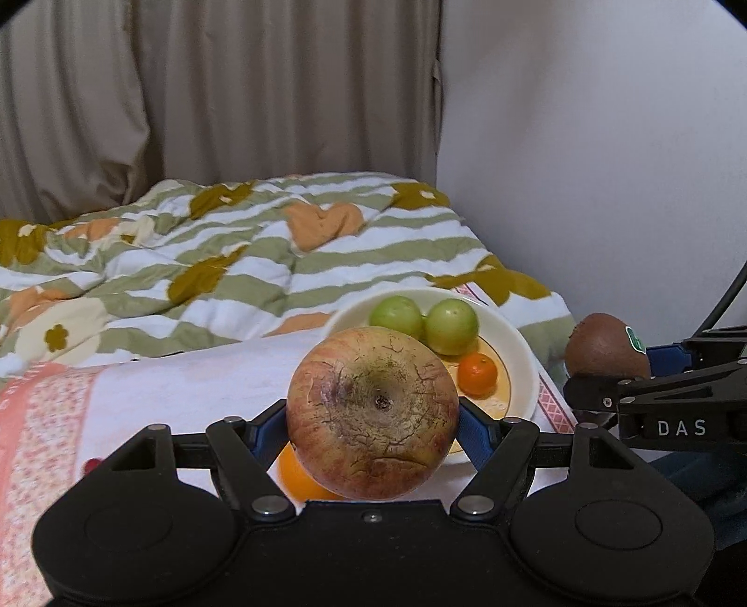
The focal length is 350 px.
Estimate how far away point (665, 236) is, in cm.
48.6
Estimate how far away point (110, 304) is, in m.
0.61
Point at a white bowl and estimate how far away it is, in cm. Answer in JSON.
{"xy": [496, 331], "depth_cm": 34.8}
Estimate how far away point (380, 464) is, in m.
0.11
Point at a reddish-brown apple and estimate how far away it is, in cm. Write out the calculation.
Location: (372, 412)
Endpoints: (286, 413), (458, 413)
Size in pixels = 458 - 286 = 172 px
True size: about 6.4 cm
Depth = focal length * true size / size in pixels = 350 * 6.4 / 172 = 13.0 cm
